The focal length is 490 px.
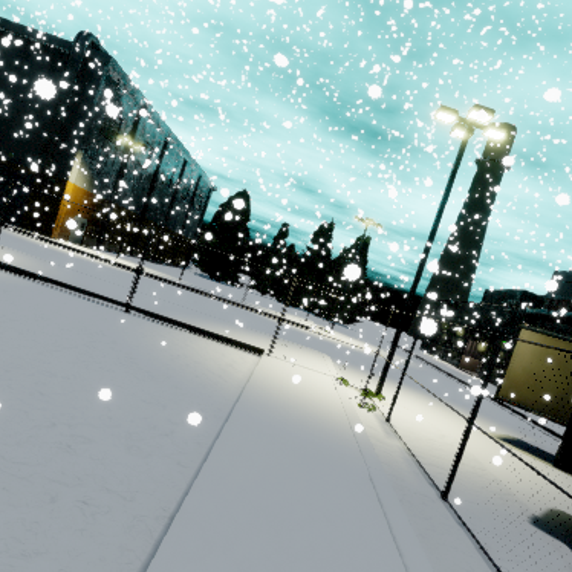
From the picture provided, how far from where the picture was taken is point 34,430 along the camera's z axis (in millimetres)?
5969

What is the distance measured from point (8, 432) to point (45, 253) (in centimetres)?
2728

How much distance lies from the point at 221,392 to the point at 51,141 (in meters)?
36.9

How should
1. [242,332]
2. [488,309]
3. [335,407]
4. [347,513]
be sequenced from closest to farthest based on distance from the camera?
[347,513] < [335,407] < [242,332] < [488,309]

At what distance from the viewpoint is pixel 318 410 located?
11.2 meters

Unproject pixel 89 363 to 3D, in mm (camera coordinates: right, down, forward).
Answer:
(-3828, 1541, 9626)

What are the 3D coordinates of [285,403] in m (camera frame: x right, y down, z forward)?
(0.00, 2.66, 10.88)

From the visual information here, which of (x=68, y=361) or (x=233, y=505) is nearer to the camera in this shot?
(x=233, y=505)

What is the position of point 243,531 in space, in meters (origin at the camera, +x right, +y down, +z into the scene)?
(-0.42, 2.50, 4.84)

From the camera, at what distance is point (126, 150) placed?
5171cm

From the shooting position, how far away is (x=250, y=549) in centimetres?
452

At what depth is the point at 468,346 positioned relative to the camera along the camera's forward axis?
54.6 meters

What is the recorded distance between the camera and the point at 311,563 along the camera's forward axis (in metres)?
4.61

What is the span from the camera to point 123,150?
168 ft

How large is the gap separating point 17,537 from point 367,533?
12.2 ft

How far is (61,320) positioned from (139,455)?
7.61 meters

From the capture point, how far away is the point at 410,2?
27.4 ft

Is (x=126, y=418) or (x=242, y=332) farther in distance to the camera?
(x=242, y=332)

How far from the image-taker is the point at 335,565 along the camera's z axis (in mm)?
4723

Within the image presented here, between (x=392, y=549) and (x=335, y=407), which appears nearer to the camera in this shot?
(x=392, y=549)

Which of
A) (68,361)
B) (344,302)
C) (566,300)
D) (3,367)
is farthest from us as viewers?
(344,302)

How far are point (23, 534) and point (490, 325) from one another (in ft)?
170

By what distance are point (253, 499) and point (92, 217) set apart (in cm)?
4821
